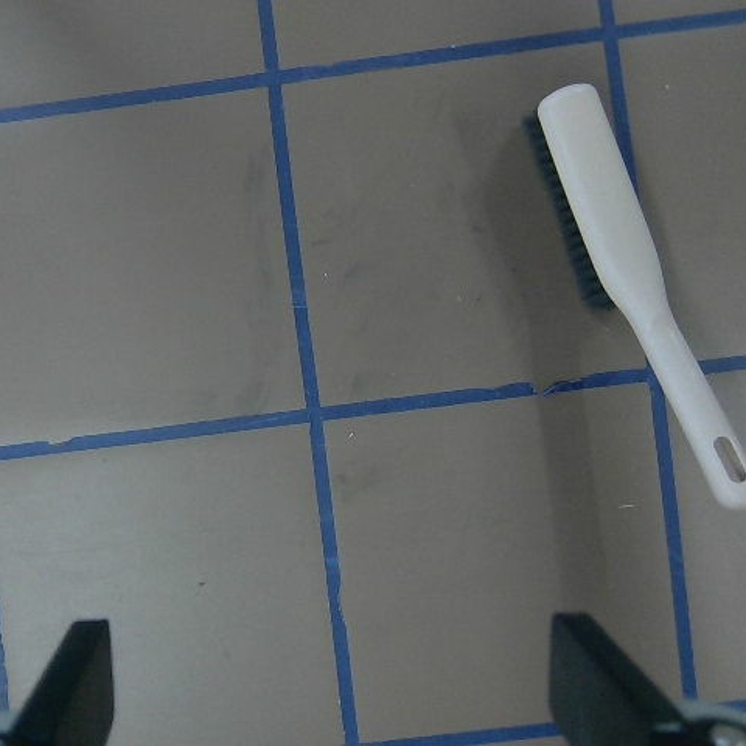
how far is the handle seen at (717,449) off the gripper centerline, left or right in centimeters?
Answer:
24.3 to the right
How far is the handle seen at (717,449) in front of your fingers, counting only the gripper's forward direction in centimeters? Number only.
Answer:
25.9
